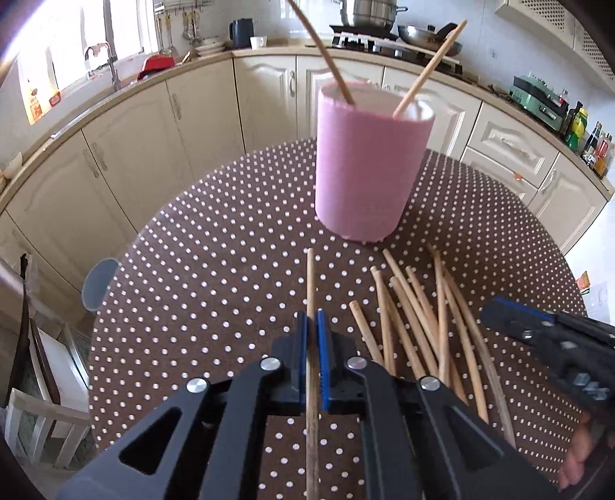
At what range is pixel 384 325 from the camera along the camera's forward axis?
15.3cm

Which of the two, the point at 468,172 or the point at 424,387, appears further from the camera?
the point at 468,172

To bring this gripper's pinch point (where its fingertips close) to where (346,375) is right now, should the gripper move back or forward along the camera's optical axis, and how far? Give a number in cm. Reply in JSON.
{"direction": "back", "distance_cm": 5.3}

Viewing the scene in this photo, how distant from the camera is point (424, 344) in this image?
5.53 inches

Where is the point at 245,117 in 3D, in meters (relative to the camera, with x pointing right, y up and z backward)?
(-0.381, 0.830, -1.190)

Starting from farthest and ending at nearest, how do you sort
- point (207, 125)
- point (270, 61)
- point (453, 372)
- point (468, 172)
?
1. point (207, 125)
2. point (270, 61)
3. point (468, 172)
4. point (453, 372)

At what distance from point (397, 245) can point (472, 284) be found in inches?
3.20

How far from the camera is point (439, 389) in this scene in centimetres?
6.2

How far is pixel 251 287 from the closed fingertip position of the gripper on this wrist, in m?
0.06

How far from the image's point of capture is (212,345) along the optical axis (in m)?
0.15

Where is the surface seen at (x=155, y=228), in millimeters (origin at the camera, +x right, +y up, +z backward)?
(-161, 30, -208)

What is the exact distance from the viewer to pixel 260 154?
0.922 feet

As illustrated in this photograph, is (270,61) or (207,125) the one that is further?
(207,125)

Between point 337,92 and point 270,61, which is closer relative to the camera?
point 337,92

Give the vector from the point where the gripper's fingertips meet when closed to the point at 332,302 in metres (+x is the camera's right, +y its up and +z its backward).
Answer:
(0.016, 0.002, -0.037)

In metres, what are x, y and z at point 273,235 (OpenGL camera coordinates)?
(-0.032, 0.019, -0.203)

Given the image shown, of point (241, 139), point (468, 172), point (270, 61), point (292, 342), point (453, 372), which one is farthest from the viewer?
point (241, 139)

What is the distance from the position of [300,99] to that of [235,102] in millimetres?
429

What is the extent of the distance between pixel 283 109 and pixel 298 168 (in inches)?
40.72

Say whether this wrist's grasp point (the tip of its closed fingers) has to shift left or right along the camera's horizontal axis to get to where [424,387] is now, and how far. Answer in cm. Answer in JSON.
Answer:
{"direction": "right", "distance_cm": 3.9}

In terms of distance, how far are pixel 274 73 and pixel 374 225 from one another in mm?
1150

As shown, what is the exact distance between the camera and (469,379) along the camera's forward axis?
128 mm

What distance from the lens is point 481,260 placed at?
0.623ft

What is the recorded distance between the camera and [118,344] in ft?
0.45

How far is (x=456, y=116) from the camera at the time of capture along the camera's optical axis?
2.163 feet

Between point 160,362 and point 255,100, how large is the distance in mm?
1330

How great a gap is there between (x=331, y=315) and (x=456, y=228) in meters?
0.16
